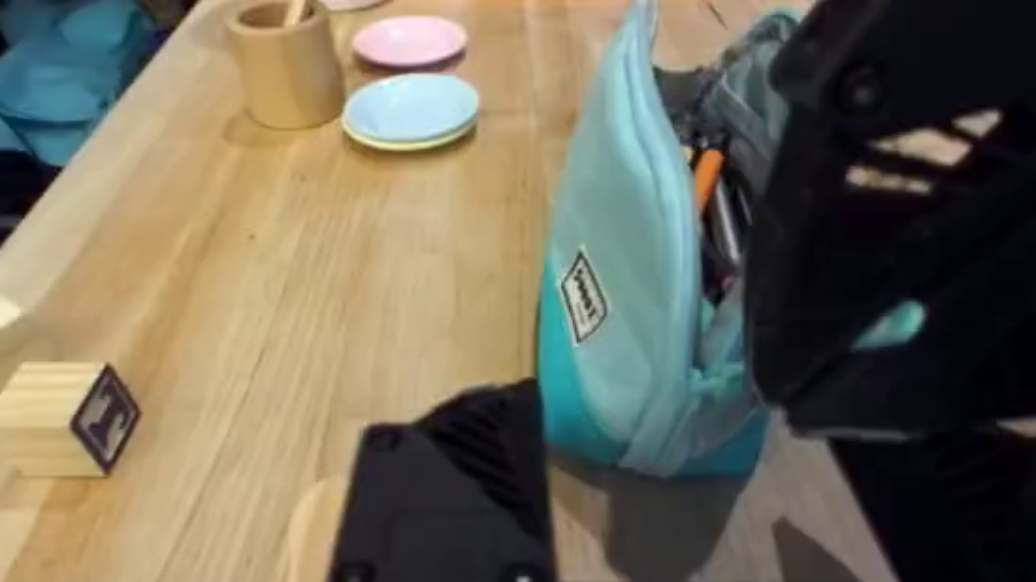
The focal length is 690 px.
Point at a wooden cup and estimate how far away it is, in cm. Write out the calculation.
Location: (289, 61)
Edges: (242, 75), (333, 52)
Apparent size = sqrt((333 - 242)^2 + (75 - 52)^2) = 94 px
Physical size: about 5.3 cm
Depth = focal length * physical size / apparent size = 690 * 5.3 / 94 = 38.9 cm
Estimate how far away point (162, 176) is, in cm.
37.9
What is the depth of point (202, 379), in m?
0.272
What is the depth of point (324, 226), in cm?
34.3
